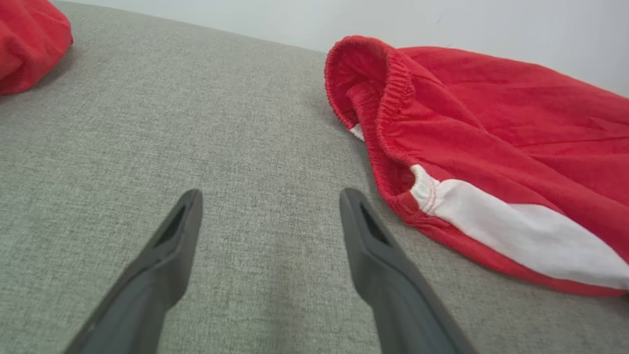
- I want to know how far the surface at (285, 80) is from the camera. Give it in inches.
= 11.0
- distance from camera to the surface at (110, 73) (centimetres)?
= 22.4
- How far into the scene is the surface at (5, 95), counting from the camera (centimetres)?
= 17.7
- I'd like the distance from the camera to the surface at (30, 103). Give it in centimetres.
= 17.9
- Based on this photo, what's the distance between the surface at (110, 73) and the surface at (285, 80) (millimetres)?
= 130
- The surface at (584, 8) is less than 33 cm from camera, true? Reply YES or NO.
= NO
